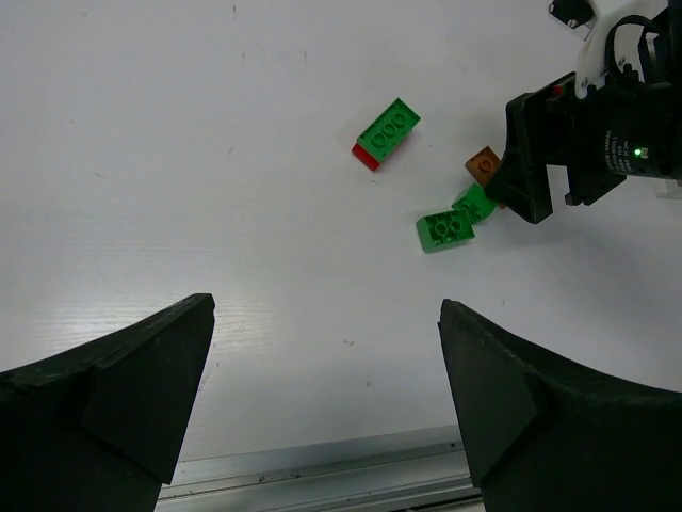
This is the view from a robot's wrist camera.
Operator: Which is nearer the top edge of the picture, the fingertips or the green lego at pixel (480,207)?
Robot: the green lego at pixel (480,207)
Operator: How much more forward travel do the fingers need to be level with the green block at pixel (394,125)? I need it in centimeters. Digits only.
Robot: 27.5
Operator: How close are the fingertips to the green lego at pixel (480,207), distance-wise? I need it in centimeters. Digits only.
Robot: 29.8
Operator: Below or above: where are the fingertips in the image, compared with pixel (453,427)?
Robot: above
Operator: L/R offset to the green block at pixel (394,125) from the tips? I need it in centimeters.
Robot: right by 5.5
